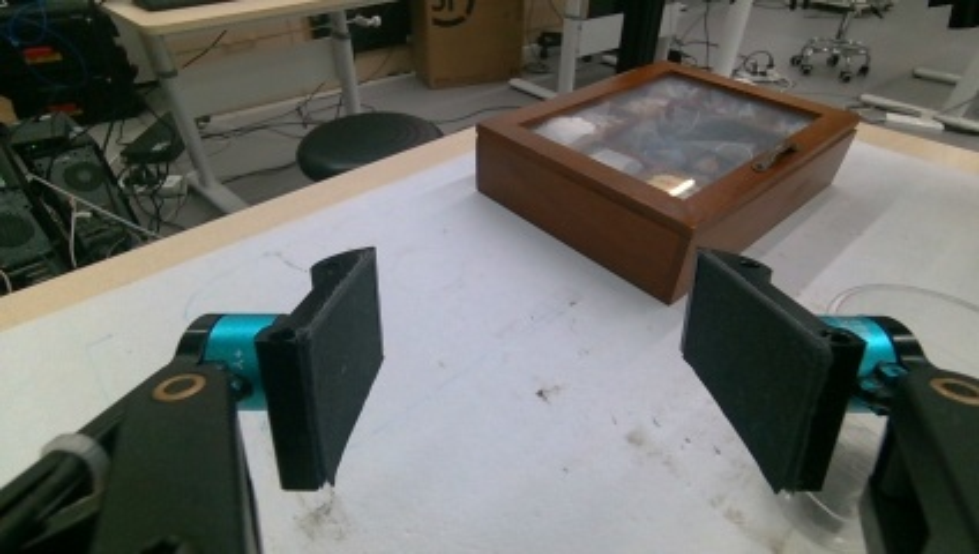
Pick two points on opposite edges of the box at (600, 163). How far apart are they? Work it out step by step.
Real span ~ 24.8 cm
Edges: (478, 129), (787, 215)
Apparent span = sqrt((787 - 478)**2 + (215 - 129)**2) = 321 px
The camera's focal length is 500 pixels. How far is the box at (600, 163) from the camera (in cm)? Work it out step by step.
Depth = focal length * real span / apparent span = 500 * 24.8 / 321 = 38.6 cm
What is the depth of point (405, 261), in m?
0.35
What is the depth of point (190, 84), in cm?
151.1
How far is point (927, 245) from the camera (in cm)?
37.5
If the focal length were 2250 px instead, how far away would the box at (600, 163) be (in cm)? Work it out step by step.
Depth = focal length * real span / apparent span = 2250 * 24.8 / 321 = 173.8 cm
